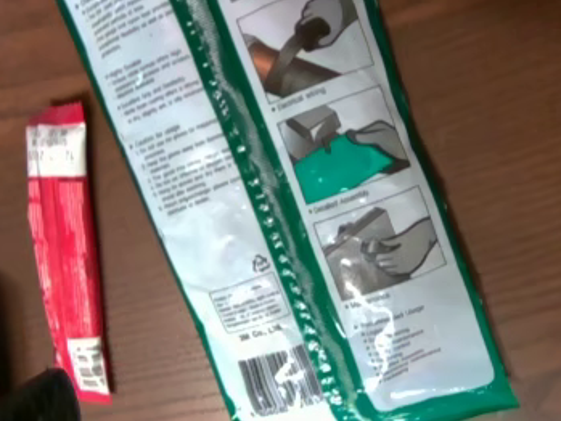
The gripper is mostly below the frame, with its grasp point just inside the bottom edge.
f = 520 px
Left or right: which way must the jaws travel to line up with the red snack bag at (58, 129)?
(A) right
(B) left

(B) left

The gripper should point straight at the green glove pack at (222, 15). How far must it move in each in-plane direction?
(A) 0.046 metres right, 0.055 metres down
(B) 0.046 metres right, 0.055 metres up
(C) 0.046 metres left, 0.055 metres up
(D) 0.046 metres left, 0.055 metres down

(C) 0.046 metres left, 0.055 metres up

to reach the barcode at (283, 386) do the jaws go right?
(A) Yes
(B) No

(B) No

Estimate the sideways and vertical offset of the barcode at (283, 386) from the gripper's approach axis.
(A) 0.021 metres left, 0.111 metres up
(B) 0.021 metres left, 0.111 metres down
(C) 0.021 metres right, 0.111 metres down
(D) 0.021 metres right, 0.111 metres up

(B) 0.021 metres left, 0.111 metres down

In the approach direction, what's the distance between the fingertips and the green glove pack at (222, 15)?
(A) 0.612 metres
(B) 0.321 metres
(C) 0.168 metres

(C) 0.168 metres

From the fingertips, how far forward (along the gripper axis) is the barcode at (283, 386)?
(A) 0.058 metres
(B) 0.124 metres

(B) 0.124 metres

